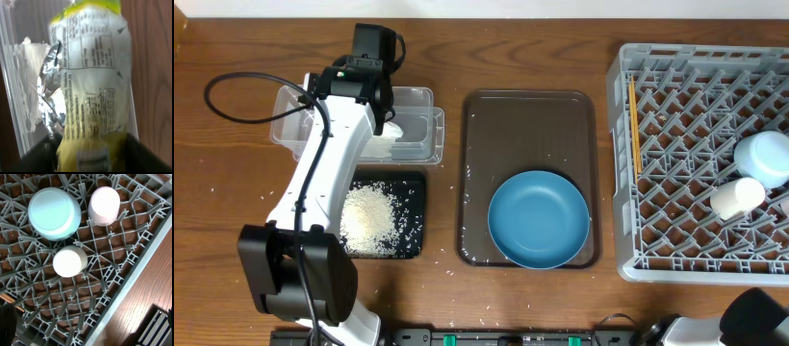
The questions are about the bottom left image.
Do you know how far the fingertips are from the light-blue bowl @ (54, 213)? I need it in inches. 10.6 inches
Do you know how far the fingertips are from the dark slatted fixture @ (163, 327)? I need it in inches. 15.9 inches
